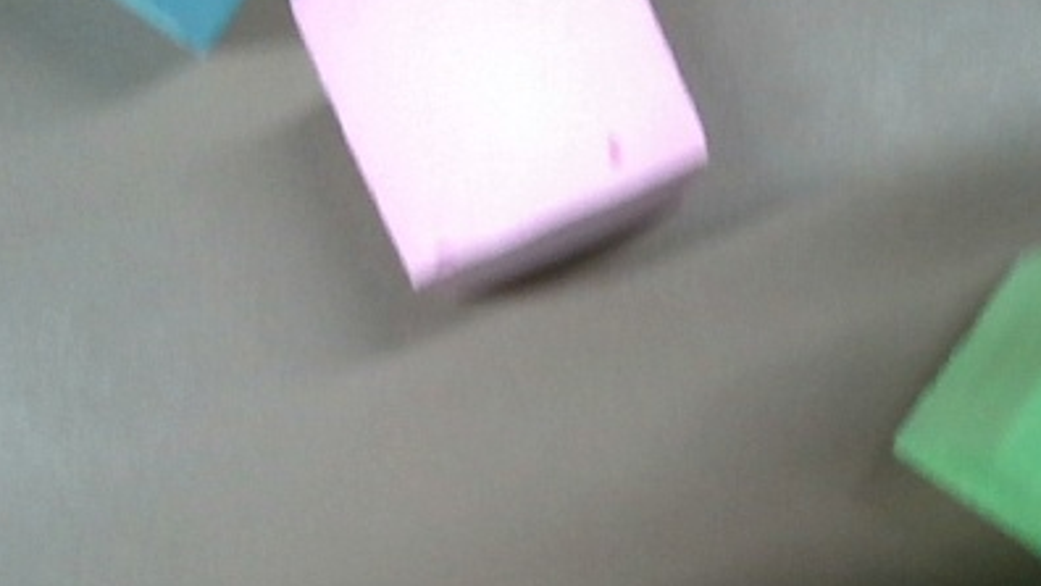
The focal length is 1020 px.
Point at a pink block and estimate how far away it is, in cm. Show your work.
Position in the image: (490, 53)
Endpoints: (354, 150), (656, 21)
Size in the image = √((656 − 354)² + (150 − 21)²) = 328 px
Actual size ≈ 6.4 cm
Depth = focal length × actual size ÷ size in the image = 1020 × 6.4 ÷ 328 = 19.9 cm
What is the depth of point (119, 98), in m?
0.251
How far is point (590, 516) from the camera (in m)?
0.261
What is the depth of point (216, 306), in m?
0.255
